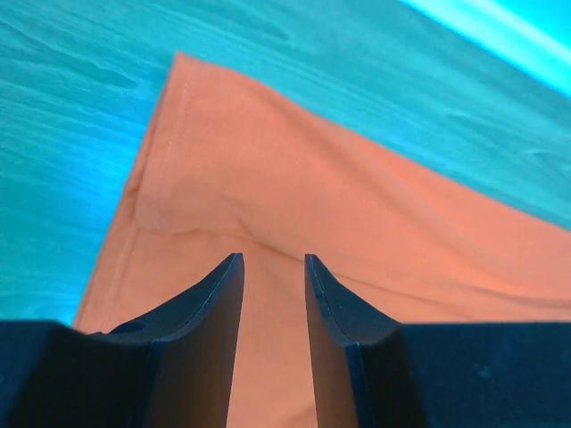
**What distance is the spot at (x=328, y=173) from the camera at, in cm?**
around 27 cm

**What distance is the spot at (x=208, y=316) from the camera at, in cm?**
around 8 cm

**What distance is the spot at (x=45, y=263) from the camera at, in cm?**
around 23 cm

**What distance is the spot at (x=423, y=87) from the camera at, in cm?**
around 29 cm

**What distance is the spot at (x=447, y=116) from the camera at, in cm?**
around 29 cm

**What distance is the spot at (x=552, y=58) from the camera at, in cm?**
around 32 cm

